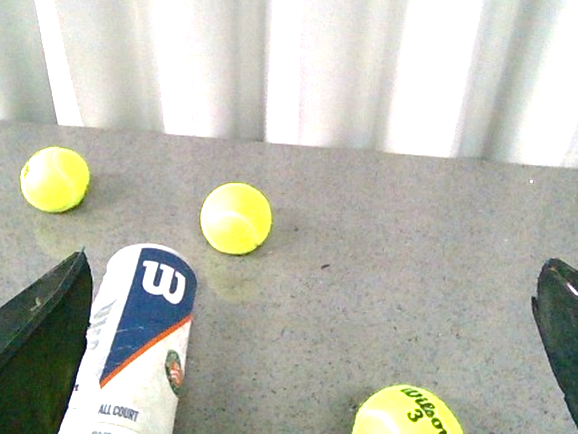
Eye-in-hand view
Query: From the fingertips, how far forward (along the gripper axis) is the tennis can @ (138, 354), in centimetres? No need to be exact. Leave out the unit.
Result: 15
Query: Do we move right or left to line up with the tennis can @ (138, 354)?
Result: left
